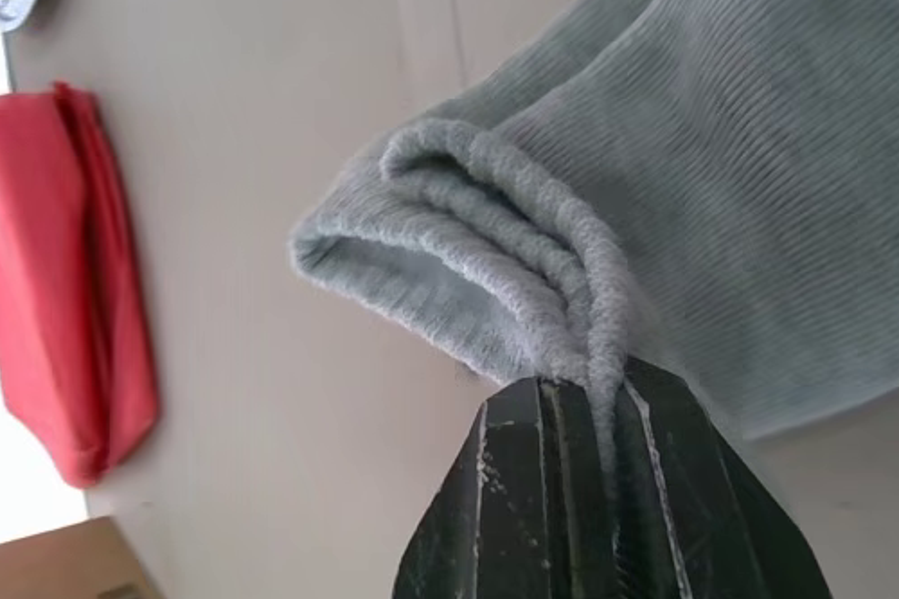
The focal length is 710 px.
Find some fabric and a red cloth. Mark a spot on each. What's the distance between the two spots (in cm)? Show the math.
Fabric: pixel (783, 169), depth: about 10.7 cm
Red cloth: pixel (38, 200), depth: about 35.7 cm
Difference across the image: about 28.7 cm
Depth difference = 35.7 - 10.7 = 25.0 cm
Straight-line distance = sqrt(difference across the image^2 + depth difference^2) = sqrt(28.7^2 + 25.0^2) = 38.1 cm
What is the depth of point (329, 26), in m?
0.216
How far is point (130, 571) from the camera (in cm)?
41.0
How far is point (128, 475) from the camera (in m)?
0.414
